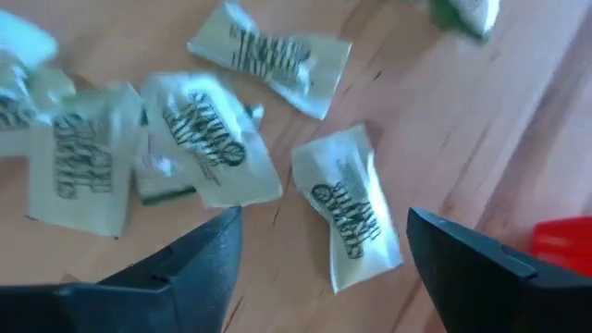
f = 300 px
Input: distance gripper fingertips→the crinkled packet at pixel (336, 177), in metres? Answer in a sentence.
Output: The Euclidean distance from the gripper fingertips to the crinkled packet at pixel (336, 177) is 0.019 m.
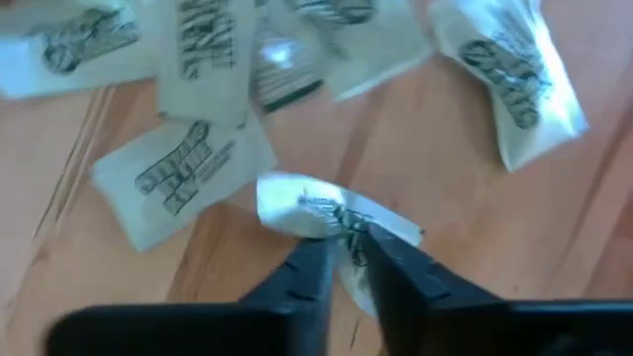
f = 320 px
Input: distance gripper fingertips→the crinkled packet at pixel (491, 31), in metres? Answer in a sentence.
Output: The Euclidean distance from the gripper fingertips to the crinkled packet at pixel (491, 31) is 0.078 m.
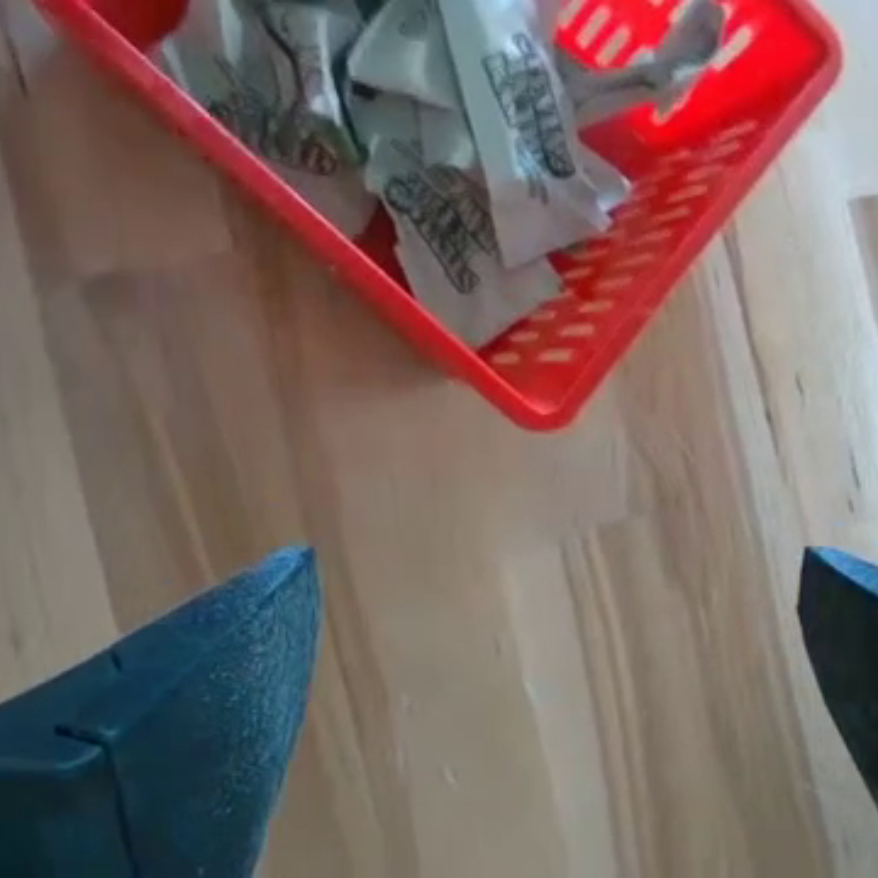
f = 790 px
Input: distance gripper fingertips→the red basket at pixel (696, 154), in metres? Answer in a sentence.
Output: The Euclidean distance from the gripper fingertips to the red basket is 0.124 m.
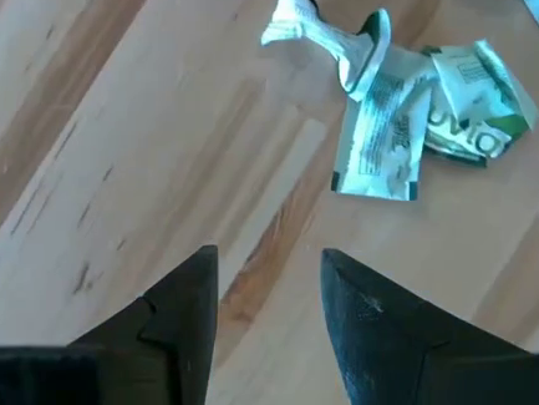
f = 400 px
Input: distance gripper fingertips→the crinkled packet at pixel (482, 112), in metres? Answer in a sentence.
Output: The Euclidean distance from the gripper fingertips to the crinkled packet at pixel (482, 112) is 0.109 m.
